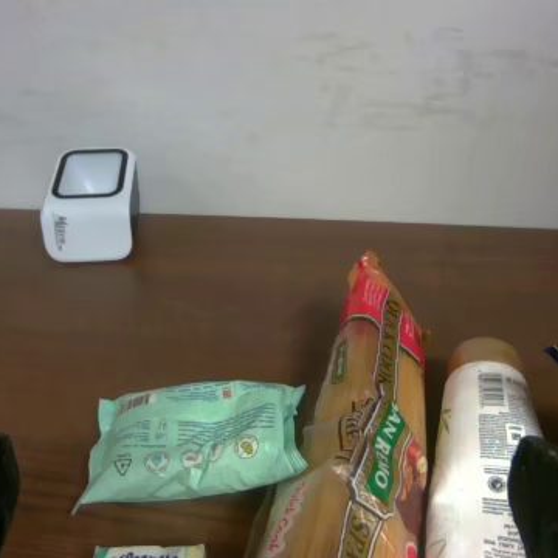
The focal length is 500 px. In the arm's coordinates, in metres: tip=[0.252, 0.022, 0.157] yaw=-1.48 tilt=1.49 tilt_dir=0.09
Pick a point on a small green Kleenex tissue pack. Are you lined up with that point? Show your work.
Small green Kleenex tissue pack: pixel (197, 439)
Where the gripper would land if lowered vertically: below the image
Offset right in the image: about -0.037 m
Offset up in the image: about 0.133 m
Image right, in the arm's axes = (cos(yaw), sin(yaw)) = (cos(-1.48), sin(-1.48)) = (0.091, -0.996)
Image up, in the arm's axes = (-sin(yaw), cos(yaw)) = (0.996, 0.091)
Move = offset right * image right + offset up * image up = -0.037 * (0.091, -0.996) + 0.133 * (0.996, 0.091) = (0.129, 0.049) m
Goal = tip + move = (0.252, 0.022) + (0.129, 0.049) = (0.381, 0.071) m
Distance to move = sqrt(0.129^2 + 0.049^2) = 0.138 m
Lined up (within 0.02 m)? 0.138 >= 0.02, so no
